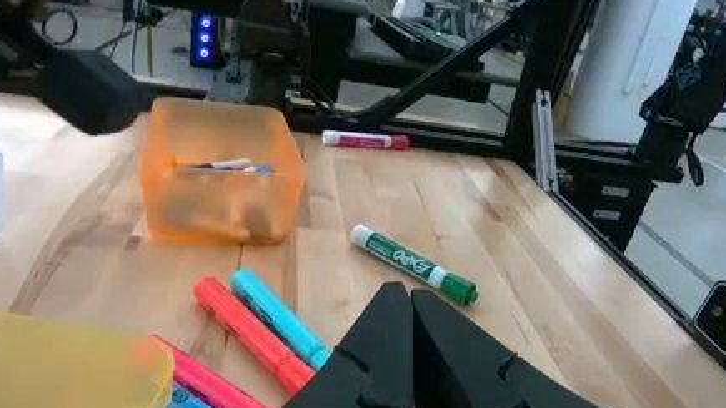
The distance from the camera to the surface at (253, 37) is 26.9 inches.
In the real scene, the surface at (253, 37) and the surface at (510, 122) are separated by 14.8 inches, point to point.
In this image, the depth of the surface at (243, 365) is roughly 12.4 inches.
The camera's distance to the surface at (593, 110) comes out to 137.1 inches.
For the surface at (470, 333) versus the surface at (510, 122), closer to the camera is the surface at (470, 333).
